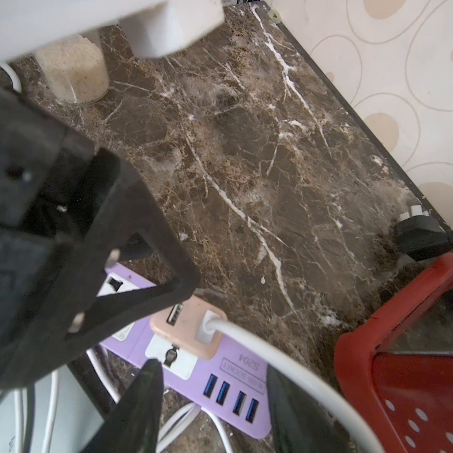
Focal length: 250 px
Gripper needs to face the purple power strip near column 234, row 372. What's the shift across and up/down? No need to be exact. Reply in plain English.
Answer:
Go 13 millimeters to the right and 75 millimeters down.
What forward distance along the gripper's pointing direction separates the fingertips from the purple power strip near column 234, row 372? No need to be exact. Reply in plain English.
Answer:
52 millimeters more.
